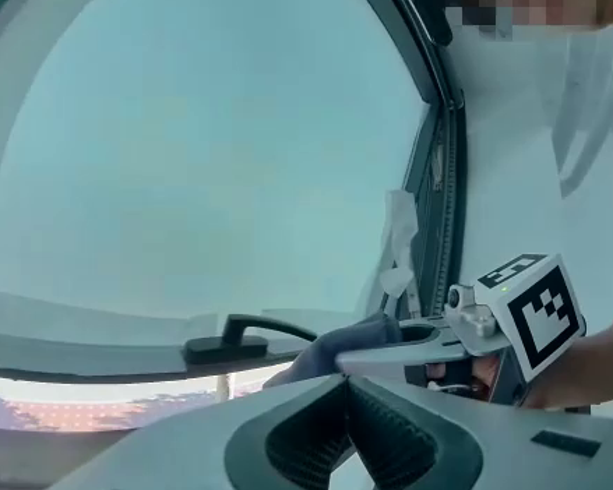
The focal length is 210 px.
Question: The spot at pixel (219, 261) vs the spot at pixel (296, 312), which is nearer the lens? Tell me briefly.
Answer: Going with the spot at pixel (219, 261).

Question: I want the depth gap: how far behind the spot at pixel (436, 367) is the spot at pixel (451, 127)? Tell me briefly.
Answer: Something like 385 millimeters.

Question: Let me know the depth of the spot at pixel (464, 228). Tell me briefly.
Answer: Somewhere near 464 millimeters.

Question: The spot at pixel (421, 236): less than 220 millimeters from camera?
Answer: No

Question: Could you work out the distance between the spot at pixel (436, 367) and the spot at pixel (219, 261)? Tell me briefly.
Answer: roughly 265 millimeters

